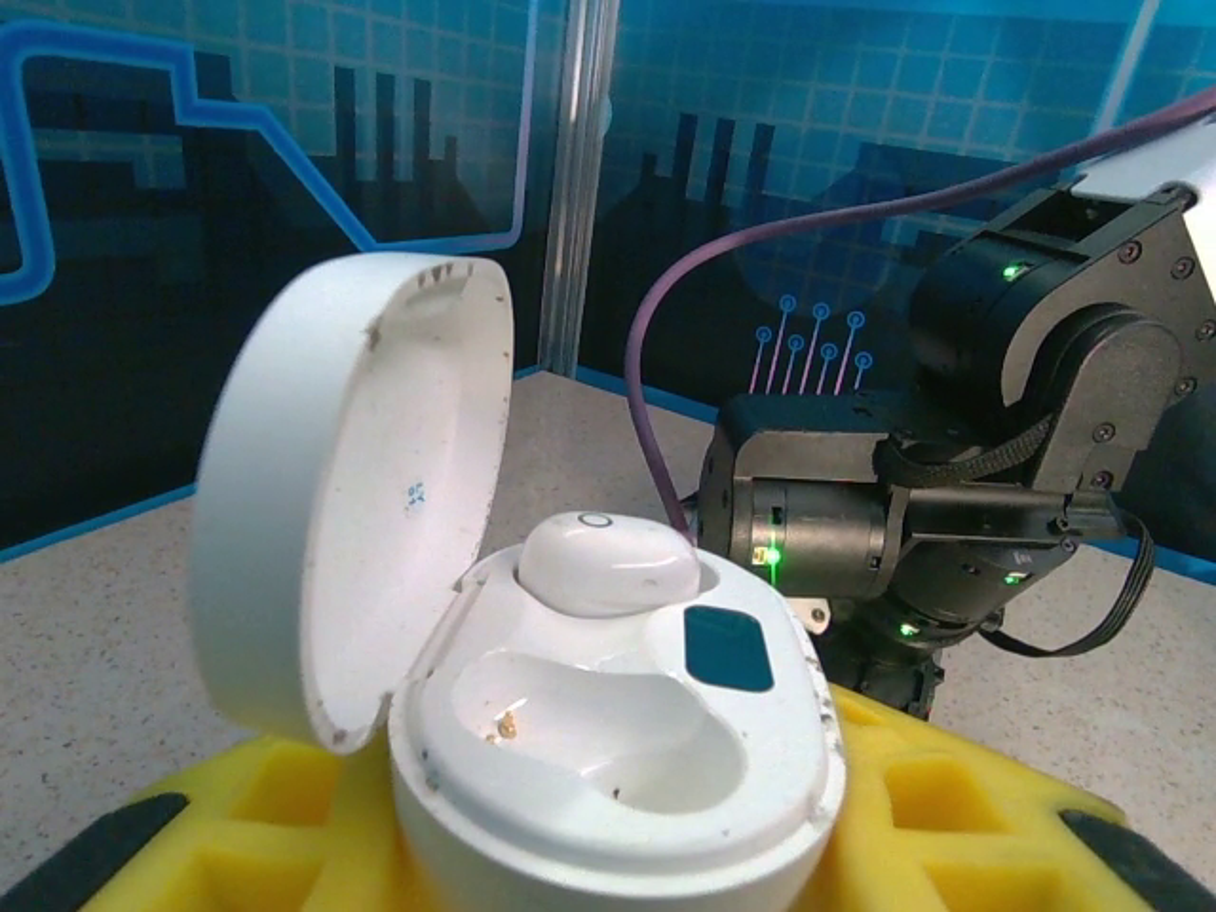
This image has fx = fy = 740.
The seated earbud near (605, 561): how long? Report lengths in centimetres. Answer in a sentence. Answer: The true length of the seated earbud near (605, 561), not its pixel size, is 2.0 cm.
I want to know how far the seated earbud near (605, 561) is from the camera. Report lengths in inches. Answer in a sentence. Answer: The seated earbud near (605, 561) is at a depth of 3.0 in.
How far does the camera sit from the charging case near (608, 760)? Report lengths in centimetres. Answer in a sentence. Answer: The charging case near (608, 760) is at a depth of 5.9 cm.
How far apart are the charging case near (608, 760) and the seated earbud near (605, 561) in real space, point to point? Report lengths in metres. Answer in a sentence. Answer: The Euclidean distance from the charging case near (608, 760) to the seated earbud near (605, 561) measures 0.023 m.
